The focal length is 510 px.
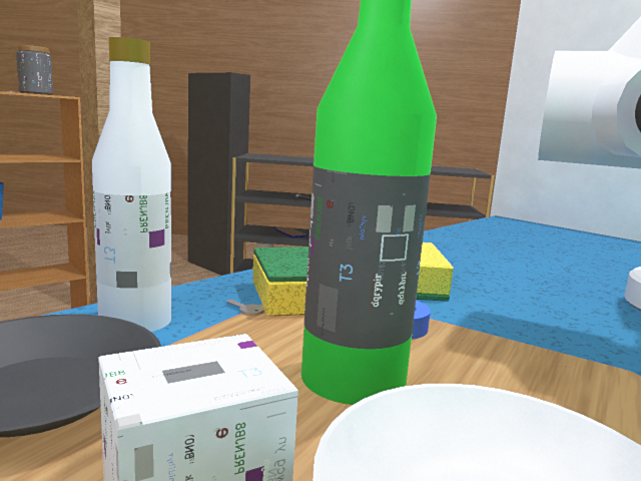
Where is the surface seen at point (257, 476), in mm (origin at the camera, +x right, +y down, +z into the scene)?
(-26, 99, 214)

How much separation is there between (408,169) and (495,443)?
0.529ft

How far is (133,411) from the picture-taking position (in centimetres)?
19.0

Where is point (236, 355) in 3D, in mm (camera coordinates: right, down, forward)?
(-39, 54, 240)

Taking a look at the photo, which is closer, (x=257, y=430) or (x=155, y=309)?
(x=257, y=430)

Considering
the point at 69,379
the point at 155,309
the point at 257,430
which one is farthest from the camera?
the point at 155,309

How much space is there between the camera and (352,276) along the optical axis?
0.313 m

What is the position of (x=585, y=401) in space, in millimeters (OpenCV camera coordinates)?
(185, 112, 356)

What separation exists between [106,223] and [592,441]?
35.6 cm

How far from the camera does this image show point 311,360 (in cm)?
34.3

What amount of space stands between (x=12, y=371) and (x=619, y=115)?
472 mm

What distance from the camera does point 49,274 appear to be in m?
1.588

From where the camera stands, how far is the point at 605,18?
3.050ft

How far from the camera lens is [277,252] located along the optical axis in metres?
0.542

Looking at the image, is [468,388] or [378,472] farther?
[468,388]

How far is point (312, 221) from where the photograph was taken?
330 mm

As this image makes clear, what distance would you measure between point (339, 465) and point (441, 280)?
1.089ft

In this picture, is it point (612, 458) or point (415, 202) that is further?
point (415, 202)

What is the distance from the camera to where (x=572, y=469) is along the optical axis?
10.32 inches

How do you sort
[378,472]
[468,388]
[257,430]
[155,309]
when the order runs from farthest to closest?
[155,309]
[468,388]
[378,472]
[257,430]

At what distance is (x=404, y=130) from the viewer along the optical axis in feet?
0.965

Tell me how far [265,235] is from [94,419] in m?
1.626

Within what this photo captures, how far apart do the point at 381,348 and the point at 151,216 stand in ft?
0.685
